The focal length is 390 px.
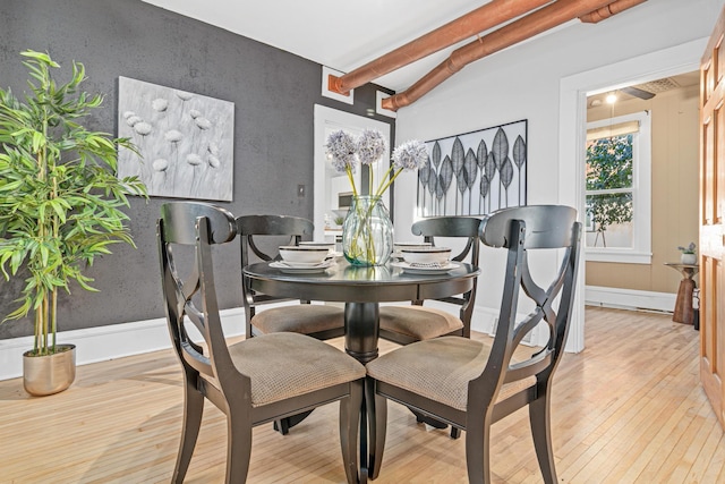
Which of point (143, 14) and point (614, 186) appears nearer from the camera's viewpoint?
point (143, 14)

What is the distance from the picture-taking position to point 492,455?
5.38 ft

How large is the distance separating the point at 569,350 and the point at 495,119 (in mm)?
2109

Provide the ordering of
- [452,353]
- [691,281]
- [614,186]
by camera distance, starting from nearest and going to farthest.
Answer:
[452,353] → [691,281] → [614,186]

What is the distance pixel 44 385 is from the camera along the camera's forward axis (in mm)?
2176

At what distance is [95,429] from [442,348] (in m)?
1.67

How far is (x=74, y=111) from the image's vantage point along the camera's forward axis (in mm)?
2303

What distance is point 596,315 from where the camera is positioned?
4.57m

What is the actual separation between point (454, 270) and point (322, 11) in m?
2.46

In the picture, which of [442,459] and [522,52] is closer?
[442,459]

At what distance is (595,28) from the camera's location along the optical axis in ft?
9.89

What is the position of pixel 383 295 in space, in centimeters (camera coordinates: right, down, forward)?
(7, 17, 124)

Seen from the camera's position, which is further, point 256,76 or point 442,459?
point 256,76

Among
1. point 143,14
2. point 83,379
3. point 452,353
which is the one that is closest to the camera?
point 452,353

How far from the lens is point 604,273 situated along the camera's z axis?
17.2ft

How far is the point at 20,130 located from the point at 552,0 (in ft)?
10.2

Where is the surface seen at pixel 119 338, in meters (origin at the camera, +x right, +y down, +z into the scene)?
(-1.75, 0.69, 2.84)

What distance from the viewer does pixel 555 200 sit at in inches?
126

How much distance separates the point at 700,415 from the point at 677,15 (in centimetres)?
251

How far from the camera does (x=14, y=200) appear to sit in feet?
6.62

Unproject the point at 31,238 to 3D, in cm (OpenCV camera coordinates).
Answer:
(-175, -2, 208)

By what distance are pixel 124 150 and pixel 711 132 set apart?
366 cm

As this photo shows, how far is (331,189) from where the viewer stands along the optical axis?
26.1 ft
